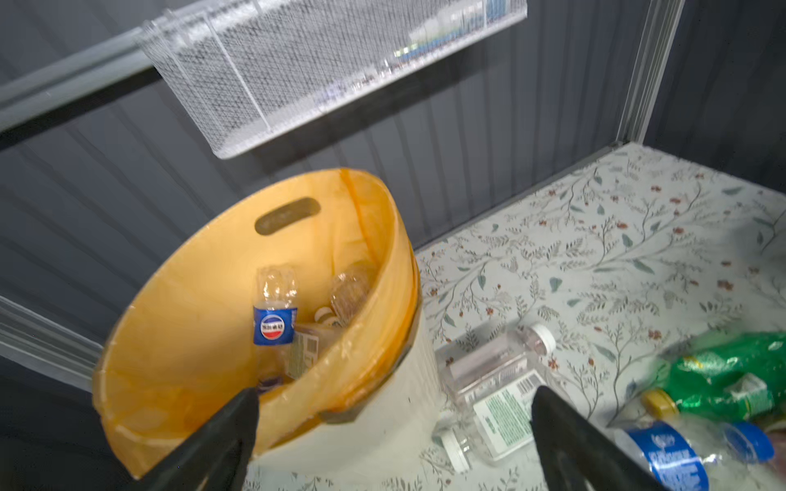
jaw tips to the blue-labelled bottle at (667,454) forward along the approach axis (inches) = 3.3
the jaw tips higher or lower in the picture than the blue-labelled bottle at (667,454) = higher
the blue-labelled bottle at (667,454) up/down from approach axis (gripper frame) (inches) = down 7.5
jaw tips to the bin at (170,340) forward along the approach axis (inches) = 5.6
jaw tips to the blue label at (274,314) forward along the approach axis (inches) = 7.9
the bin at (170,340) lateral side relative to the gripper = left
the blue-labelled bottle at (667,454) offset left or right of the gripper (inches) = right 10.0
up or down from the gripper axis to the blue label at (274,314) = down
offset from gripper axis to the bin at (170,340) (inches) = left 8.7, down 4.5
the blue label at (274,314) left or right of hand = left
